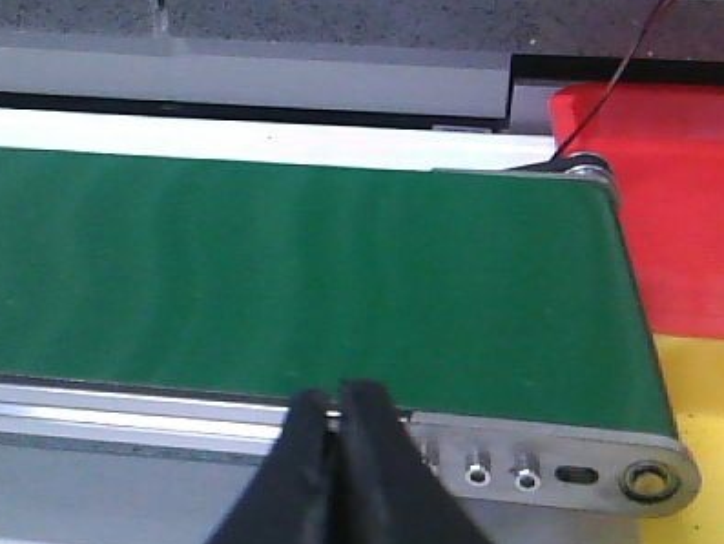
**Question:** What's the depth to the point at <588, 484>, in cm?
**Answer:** 26 centimeters.

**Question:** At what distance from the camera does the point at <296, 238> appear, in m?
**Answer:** 0.34 meters, roughly.

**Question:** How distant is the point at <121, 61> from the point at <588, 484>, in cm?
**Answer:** Around 44 centimeters.

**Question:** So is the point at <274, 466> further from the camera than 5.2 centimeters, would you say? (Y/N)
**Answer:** Y.

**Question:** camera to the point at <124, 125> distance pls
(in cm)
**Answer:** Roughly 59 centimeters from the viewpoint.

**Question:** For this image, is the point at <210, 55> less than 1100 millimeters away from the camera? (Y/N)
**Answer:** Y.

